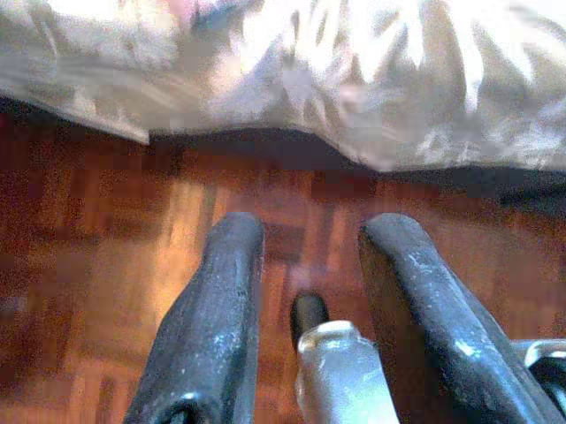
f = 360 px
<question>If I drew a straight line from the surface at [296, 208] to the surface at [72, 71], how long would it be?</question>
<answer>~445 millimetres.</answer>
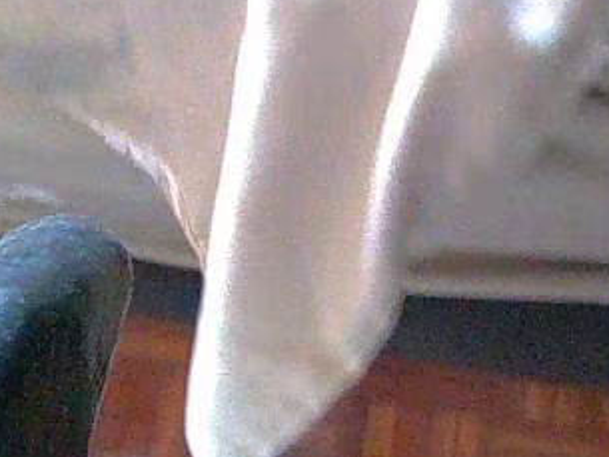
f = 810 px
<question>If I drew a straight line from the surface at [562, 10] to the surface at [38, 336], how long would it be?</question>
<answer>~111 millimetres.</answer>
